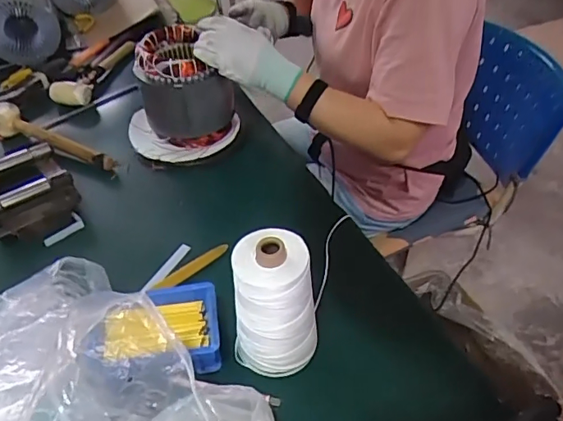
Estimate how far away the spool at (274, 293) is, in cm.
56.9
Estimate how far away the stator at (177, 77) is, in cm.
84.8
